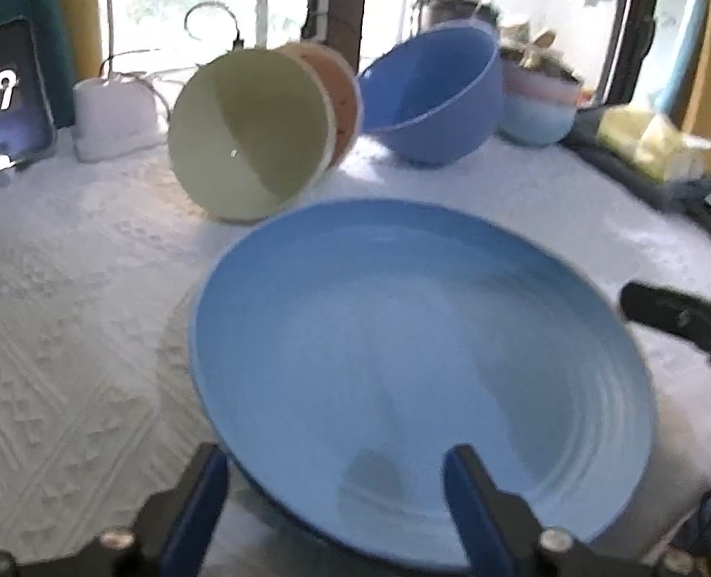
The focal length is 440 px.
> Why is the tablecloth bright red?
It isn't red; it's whitish.
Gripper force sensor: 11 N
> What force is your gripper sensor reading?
11 N
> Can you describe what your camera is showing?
A large blue plate lies on a pale textured tablecloth below my gripper, with several bowls behind it near a bright window.
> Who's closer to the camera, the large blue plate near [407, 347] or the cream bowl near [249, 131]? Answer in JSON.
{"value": "large blue plate"}
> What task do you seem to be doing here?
I seem to be handling dishes on a table, with my gripper over a plate.
